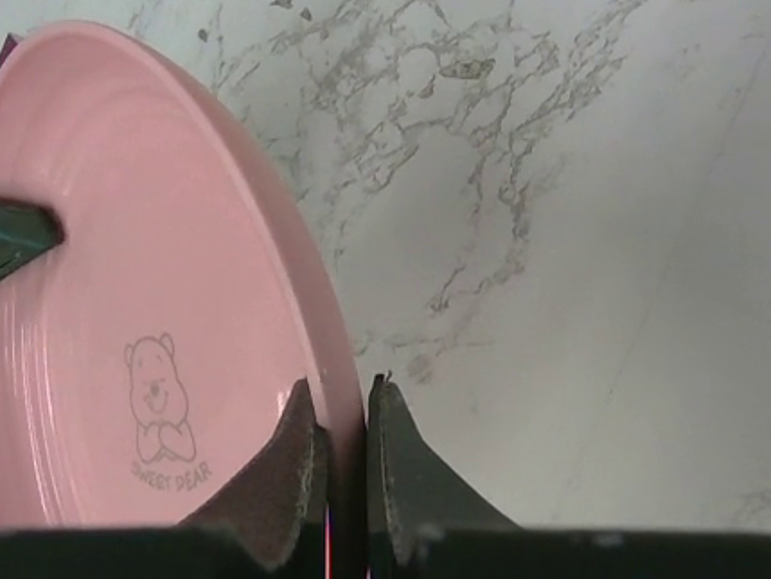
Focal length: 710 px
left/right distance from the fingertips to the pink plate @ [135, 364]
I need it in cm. 6.5 centimetres to the left
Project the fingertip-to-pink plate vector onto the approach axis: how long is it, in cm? 4.0 centimetres
